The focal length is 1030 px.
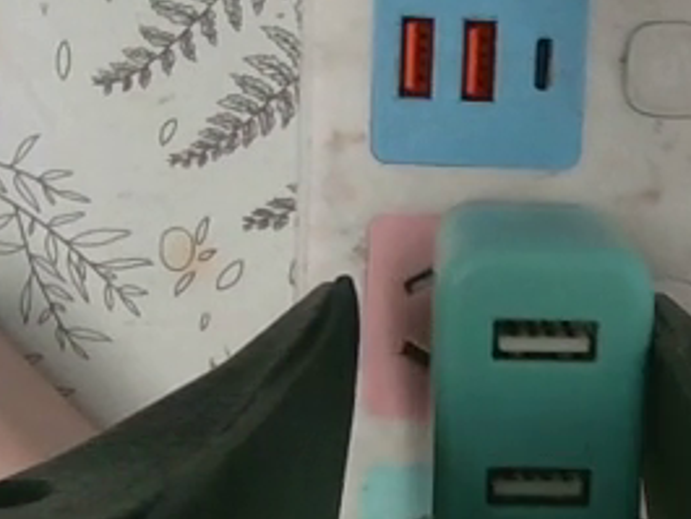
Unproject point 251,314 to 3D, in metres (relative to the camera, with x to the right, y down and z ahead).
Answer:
(-0.017, 0.010, 0.202)

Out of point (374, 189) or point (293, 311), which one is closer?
point (293, 311)

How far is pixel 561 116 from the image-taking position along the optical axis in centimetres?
16.0

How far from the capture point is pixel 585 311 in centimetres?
11.8

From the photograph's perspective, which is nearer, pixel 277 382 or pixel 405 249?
pixel 277 382

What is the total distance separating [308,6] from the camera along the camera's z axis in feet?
0.53

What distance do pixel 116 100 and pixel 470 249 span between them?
100 mm

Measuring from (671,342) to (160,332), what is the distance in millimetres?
114

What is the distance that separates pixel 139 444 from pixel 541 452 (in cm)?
5.0

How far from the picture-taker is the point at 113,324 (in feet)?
0.67

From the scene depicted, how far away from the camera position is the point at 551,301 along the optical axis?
118 millimetres

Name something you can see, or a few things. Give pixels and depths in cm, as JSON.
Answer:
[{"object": "teal plug", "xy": [543, 395], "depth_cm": 12.0}, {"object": "blue USB panel", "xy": [478, 58], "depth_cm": 16.0}]

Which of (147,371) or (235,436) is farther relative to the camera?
(147,371)

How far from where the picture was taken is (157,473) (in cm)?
8.5

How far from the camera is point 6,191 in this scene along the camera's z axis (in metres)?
0.20

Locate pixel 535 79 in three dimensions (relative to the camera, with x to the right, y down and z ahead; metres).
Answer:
(0.030, -0.029, 0.160)

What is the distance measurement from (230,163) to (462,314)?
0.293 feet

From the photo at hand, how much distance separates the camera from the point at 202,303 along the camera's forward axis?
0.20 m
